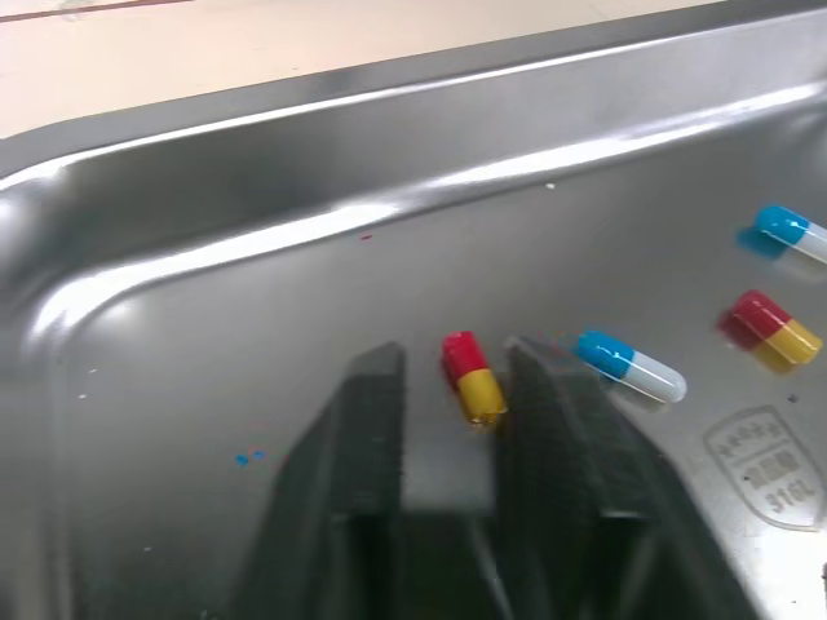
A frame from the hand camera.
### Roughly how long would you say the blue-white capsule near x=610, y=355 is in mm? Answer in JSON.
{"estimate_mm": 24}

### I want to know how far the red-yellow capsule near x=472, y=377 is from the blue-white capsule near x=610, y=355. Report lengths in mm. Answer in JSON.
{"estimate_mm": 29}

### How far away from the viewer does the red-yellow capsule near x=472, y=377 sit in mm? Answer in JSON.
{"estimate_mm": 103}

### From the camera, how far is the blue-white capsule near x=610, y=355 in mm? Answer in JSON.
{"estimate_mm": 105}

